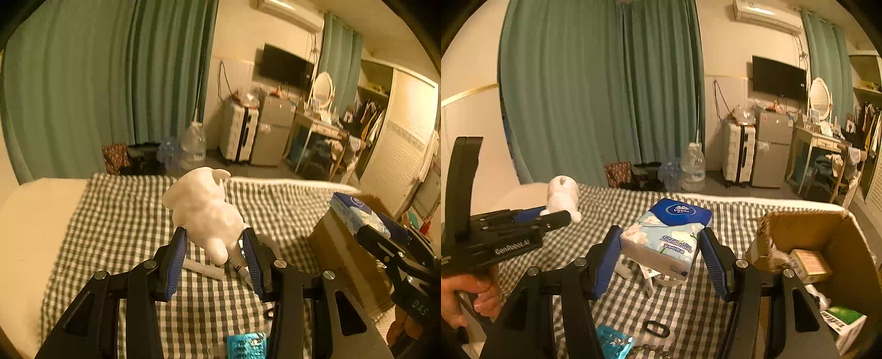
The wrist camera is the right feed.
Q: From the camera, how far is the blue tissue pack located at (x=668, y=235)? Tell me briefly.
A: 108 mm.
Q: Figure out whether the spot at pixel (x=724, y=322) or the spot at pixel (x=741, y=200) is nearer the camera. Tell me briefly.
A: the spot at pixel (x=724, y=322)
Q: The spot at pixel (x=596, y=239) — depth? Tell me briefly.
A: Roughly 396 mm from the viewpoint.
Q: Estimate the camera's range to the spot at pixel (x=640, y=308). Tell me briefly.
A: I'd say 247 mm.
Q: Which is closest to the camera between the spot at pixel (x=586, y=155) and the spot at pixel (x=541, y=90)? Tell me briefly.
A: The spot at pixel (x=541, y=90) is closer.
